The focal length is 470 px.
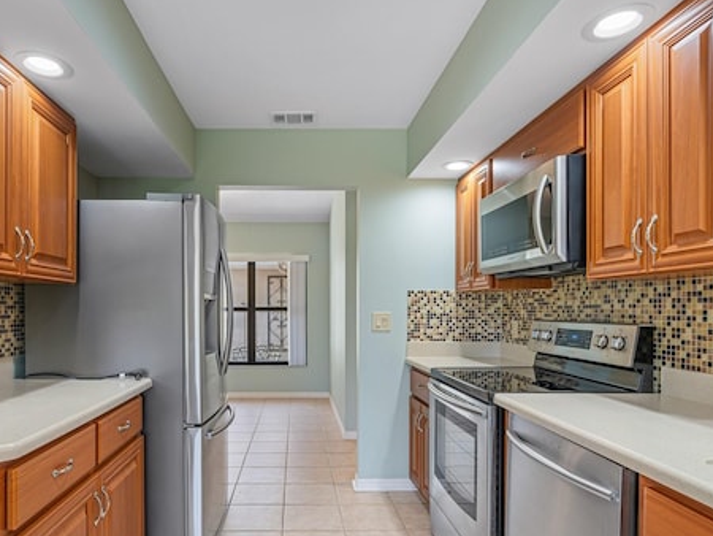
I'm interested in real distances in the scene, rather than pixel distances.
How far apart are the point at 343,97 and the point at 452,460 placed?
2.04m

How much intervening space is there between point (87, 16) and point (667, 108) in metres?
1.80

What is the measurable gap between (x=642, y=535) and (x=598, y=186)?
120 centimetres

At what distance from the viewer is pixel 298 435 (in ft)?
14.3

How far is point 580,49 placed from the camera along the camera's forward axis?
175cm

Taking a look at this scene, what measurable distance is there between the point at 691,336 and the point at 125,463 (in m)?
2.20

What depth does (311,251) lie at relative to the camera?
6.43 m

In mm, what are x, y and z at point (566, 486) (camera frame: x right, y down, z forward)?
(604, 639, 1380)

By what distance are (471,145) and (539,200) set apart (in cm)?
72

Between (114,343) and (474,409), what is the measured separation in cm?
160

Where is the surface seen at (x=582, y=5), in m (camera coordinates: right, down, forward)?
(0.63, -0.74, 1.49)

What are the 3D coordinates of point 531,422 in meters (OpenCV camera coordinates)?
(0.57, 0.52, 1.58)

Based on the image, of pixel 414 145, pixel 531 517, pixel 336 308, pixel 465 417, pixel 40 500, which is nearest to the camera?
pixel 40 500

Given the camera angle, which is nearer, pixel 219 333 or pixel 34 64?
pixel 34 64

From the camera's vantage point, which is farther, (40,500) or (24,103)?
(24,103)

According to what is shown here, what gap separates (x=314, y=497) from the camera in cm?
289

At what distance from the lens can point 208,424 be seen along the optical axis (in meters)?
2.16

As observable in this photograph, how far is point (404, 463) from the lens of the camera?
3.09m

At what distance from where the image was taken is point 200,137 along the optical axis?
3078mm

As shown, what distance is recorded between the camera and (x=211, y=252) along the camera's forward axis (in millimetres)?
2304

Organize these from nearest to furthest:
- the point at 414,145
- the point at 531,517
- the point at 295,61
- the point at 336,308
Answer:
the point at 531,517 < the point at 295,61 < the point at 414,145 < the point at 336,308

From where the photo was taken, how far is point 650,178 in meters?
1.60

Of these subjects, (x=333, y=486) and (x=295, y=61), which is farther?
(x=333, y=486)
